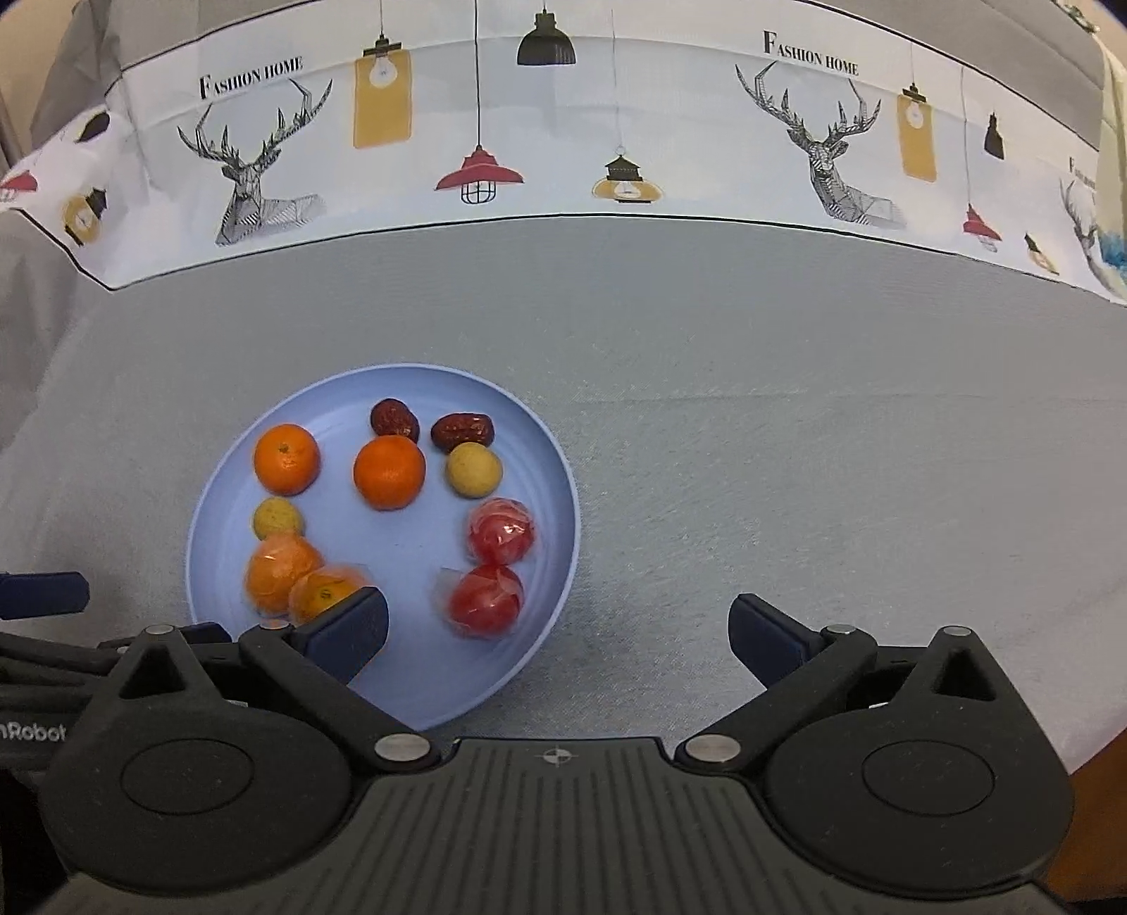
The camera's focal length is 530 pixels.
Operator: Would turning the camera right reduce the error in centring the orange fruit at (389,471)?
Robot: no
Operator: If one arm comes in from the left edge of the photo and another from the right, which arm is farther from the orange fruit at (389,471), left or right?
Robot: right
